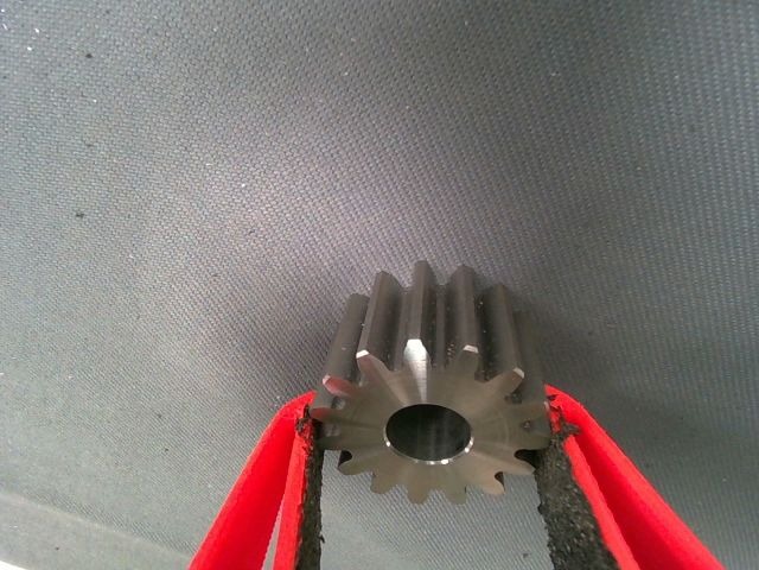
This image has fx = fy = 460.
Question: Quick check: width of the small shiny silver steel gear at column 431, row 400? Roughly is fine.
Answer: 4 centimetres

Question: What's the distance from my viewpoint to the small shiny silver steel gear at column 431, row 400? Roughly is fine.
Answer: 7 centimetres

